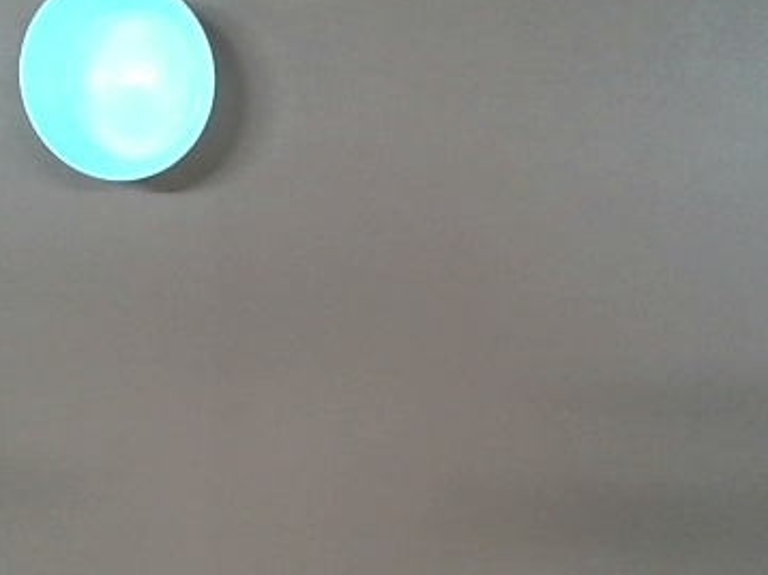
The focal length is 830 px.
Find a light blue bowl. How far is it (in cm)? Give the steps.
Location: (119, 74)
Edges: (20, 76), (213, 76)
Size in pixels = 213 − 20 = 193 px
True size ≈ 11.9 cm
Depth = focal length × true size / size in pixels = 830 × 11.9 / 193 = 51.2 cm
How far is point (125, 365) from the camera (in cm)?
58.2
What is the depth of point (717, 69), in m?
0.51
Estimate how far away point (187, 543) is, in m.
0.61
